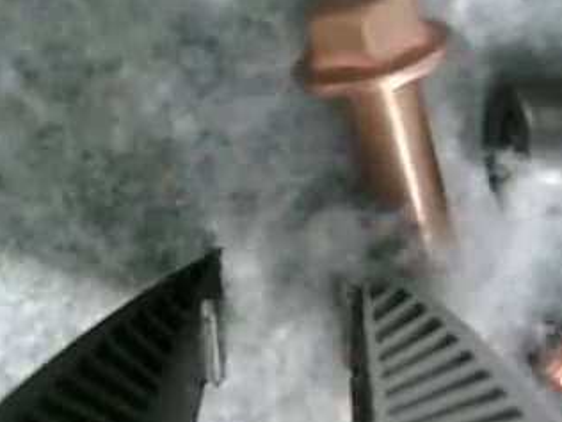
<question>Range to the spot at pixel (374,41)? Reply in plain English.</question>
<answer>I'd say 0.094 meters.</answer>
<question>The spot at pixel (409,8) — depth? Reply in plain English.</question>
<answer>The camera is 0.096 meters from the spot at pixel (409,8).</answer>
<question>If I'm looking through this camera, how far away is the spot at pixel (509,317)? Reply in plain English.</question>
<answer>Roughly 0.124 meters.</answer>
<question>How far away from the viewer does the spot at pixel (518,16) sit? Reply in plain English.</question>
<answer>Estimated at 0.107 meters.</answer>
<question>Let me know the depth of the spot at pixel (73,387). Reply in plain English.</question>
<answer>0.100 meters.</answer>
<question>Is distance camera to the spot at pixel (445,346) smaller than 0.25 meters? True or false?</question>
<answer>true</answer>
